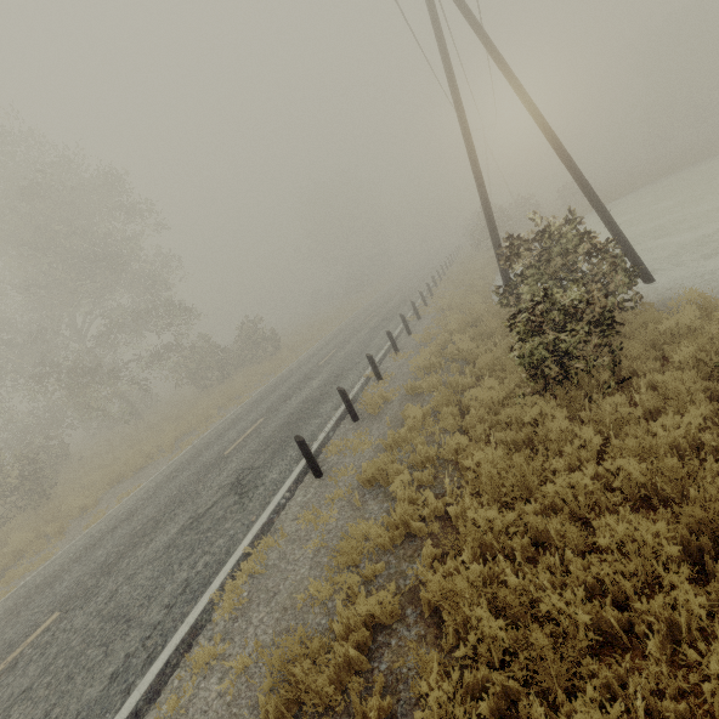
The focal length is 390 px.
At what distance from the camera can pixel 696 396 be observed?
5.16 metres

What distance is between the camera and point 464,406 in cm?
833

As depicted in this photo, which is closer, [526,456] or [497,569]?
[497,569]

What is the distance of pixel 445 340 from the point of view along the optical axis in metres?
13.4

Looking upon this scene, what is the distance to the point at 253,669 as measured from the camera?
4.58 meters

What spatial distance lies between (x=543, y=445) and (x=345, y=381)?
8.40m

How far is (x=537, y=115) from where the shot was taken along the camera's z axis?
1068cm

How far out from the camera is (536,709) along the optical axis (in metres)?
3.16

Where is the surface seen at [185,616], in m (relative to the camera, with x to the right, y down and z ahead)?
(-2.58, 3.83, 5.77)

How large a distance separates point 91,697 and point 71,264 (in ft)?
67.6

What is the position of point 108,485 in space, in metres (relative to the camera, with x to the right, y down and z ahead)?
(-9.85, 4.98, 15.47)

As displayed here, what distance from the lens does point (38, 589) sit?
876 cm

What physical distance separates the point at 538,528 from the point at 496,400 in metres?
3.35

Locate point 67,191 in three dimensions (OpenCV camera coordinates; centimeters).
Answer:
(-1778, -1022, 2441)

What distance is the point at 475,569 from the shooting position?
4.33m

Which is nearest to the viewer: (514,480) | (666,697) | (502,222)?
(666,697)

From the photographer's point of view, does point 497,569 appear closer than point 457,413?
Yes

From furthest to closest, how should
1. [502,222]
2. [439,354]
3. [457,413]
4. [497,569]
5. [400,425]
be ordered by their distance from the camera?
[502,222]
[439,354]
[400,425]
[457,413]
[497,569]

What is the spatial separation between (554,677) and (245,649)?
145 inches
